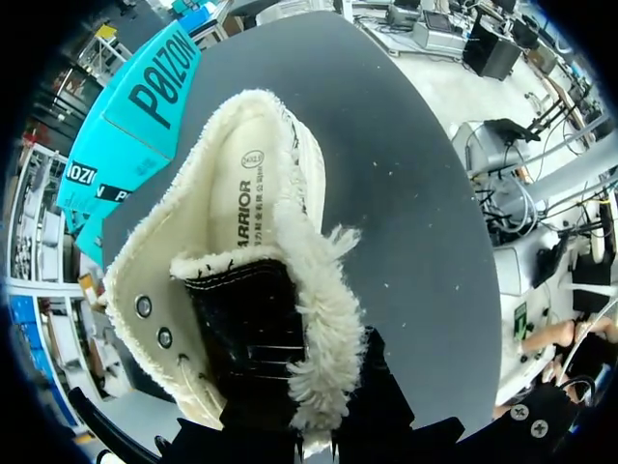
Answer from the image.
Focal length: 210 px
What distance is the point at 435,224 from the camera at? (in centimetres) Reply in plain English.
The point at 435,224 has a depth from the camera of 17.8cm.

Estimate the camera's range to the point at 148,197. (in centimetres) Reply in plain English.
The point at 148,197 has a depth from the camera of 24.9cm.

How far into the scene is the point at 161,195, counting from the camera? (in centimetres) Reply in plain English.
Along the camera's viewing axis, the point at 161,195 is 24.2cm out.

